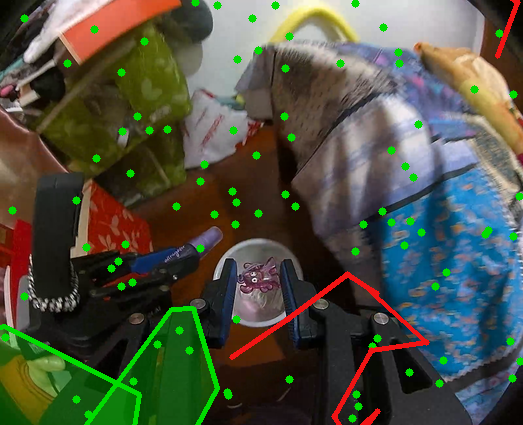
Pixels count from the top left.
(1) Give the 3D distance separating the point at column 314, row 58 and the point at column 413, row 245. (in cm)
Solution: 26.7 cm
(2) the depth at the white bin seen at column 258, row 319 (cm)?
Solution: 39.9 cm
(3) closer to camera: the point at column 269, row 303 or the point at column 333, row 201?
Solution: The point at column 333, row 201
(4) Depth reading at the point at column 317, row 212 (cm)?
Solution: 26.8 cm
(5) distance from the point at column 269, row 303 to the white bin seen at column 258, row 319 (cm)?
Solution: 12.9 cm
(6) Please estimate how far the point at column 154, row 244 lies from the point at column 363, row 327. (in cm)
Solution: 75.8 cm
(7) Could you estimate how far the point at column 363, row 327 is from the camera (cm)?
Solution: 6.4 cm
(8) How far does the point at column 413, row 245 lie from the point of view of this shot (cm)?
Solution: 16.0 cm
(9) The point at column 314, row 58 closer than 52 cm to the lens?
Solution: Yes
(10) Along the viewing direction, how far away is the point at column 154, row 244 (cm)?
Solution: 68.9 cm
